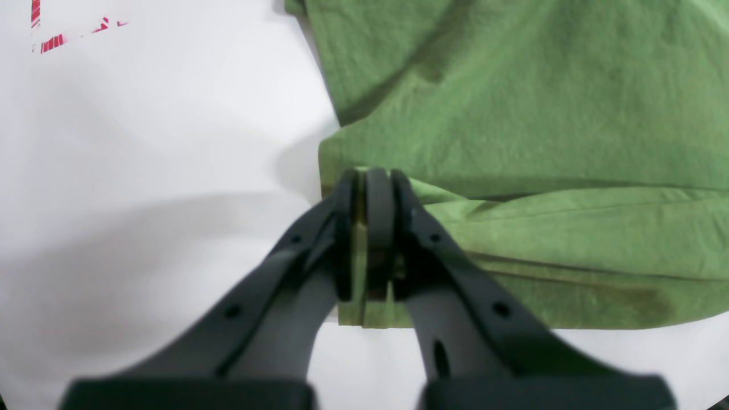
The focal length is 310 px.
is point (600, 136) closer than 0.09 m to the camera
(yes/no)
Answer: No
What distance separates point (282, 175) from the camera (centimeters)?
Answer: 20.3 cm
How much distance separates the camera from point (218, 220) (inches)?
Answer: 8.3 in
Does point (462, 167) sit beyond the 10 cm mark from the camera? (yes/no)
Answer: Yes
